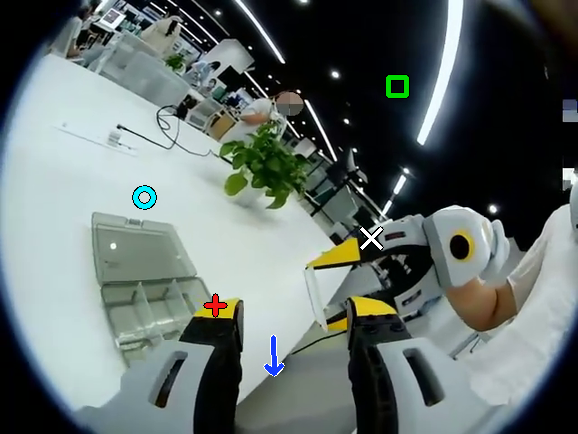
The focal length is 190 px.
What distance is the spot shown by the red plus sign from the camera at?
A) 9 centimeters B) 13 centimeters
A

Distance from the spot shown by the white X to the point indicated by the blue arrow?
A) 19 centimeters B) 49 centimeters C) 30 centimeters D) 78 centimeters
C

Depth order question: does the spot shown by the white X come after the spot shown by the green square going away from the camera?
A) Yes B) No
B

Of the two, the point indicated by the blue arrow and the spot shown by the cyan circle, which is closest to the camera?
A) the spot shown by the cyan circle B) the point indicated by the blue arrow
B

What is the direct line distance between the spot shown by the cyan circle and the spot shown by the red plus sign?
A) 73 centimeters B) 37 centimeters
B

